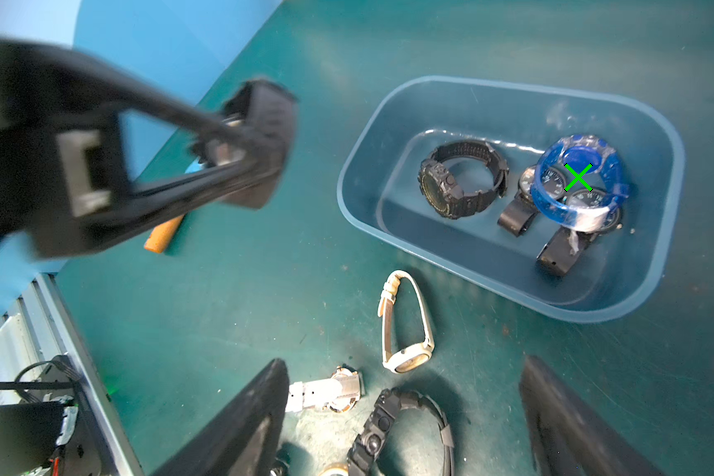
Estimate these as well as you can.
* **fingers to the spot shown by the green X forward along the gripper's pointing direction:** 191 millimeters.
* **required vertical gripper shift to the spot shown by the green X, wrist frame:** Up: 8 millimeters.
